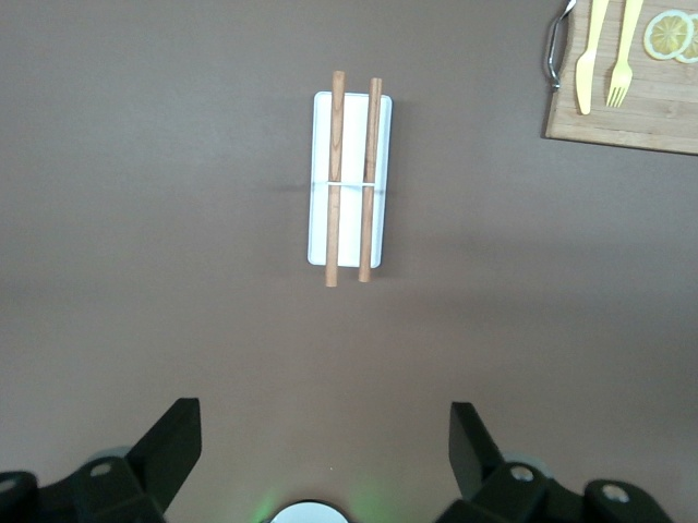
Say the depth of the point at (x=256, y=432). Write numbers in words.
sixty-eight centimetres
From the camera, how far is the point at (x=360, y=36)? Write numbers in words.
fifty-seven centimetres
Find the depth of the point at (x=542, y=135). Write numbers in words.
fifty-nine centimetres
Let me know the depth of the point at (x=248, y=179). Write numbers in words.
sixty centimetres
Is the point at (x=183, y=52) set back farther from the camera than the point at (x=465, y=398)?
no
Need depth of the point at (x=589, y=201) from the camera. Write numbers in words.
sixty-one centimetres
